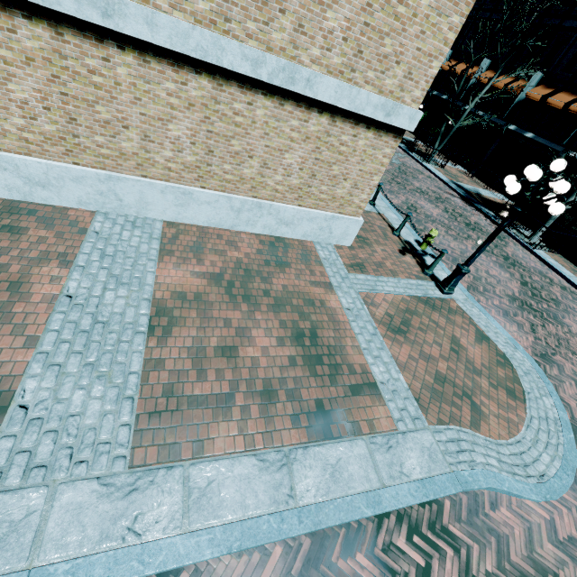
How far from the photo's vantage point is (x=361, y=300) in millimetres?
6598

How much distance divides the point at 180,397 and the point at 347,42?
20.9ft

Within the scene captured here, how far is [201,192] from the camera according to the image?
20.5 feet

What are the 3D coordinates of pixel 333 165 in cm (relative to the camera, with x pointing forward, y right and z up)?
(658, 102, 281)

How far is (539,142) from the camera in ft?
62.4

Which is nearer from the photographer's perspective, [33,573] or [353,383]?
[33,573]

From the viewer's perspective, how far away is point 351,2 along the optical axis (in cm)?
467

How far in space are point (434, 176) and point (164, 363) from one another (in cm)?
2036

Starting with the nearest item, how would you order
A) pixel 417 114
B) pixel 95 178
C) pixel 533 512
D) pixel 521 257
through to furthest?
pixel 533 512 → pixel 95 178 → pixel 417 114 → pixel 521 257

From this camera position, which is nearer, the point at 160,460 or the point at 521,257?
the point at 160,460

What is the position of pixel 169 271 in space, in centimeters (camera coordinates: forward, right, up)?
(545, -225, 31)

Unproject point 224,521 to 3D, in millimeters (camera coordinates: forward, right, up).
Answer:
(3076, -687, -2485)

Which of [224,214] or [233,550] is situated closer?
[233,550]

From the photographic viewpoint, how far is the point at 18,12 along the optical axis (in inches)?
157

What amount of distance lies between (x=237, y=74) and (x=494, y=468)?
7.78 meters

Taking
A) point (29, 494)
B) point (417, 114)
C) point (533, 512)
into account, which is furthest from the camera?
point (417, 114)

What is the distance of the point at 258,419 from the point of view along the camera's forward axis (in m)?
3.98

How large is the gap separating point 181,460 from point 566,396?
27.3 ft

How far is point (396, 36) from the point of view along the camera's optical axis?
5.12 m

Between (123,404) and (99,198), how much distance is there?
440 centimetres

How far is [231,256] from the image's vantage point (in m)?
6.34

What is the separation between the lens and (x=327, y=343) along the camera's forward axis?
5379mm

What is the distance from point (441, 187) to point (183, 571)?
19.8 m
